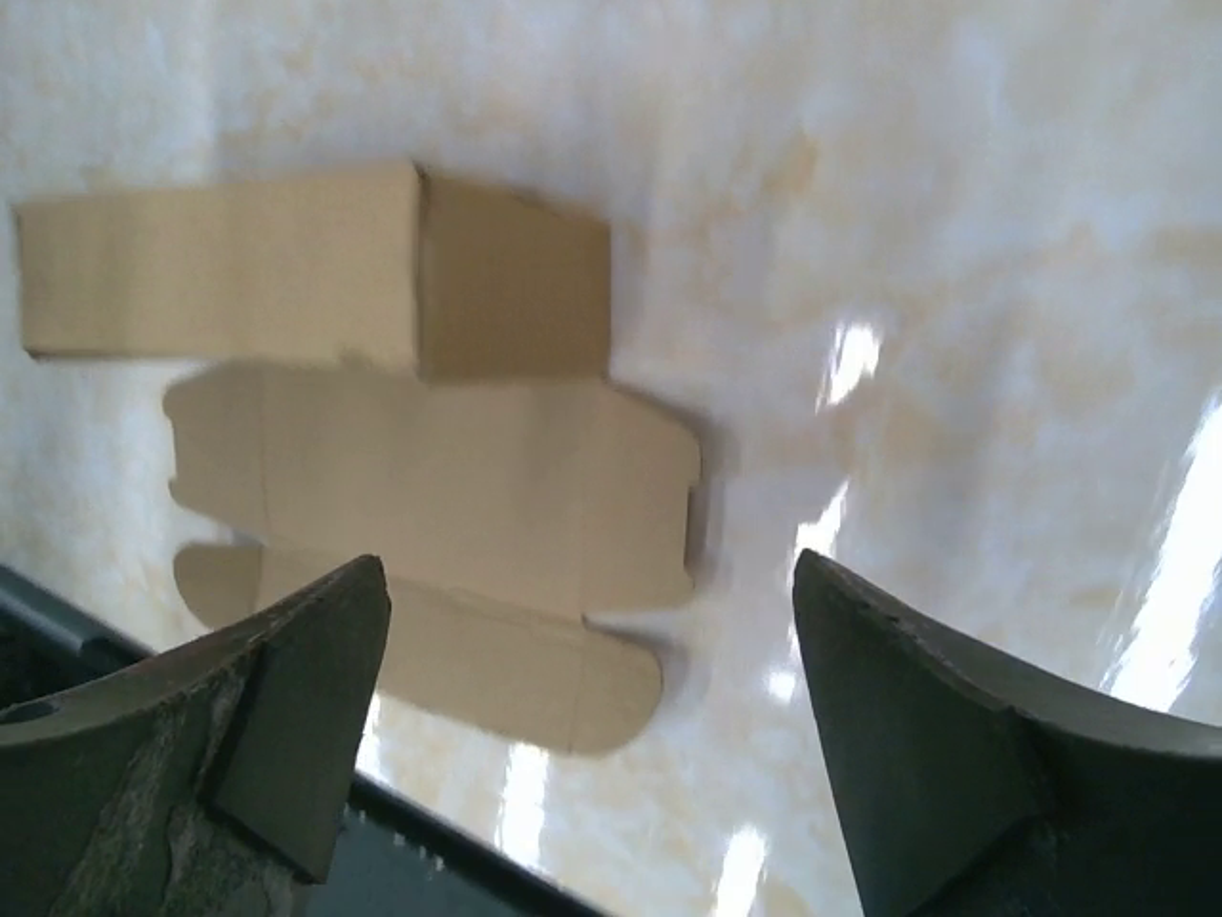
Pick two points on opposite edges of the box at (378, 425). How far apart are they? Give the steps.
True span ~ 23.3 cm
Endpoints: (23, 320), (686, 517)
Span in the image = sqrt((686 - 23)**2 + (517 - 320)**2) = 692 px
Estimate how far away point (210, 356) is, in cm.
20.1
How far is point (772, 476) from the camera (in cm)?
23.5
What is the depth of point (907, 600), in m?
0.221
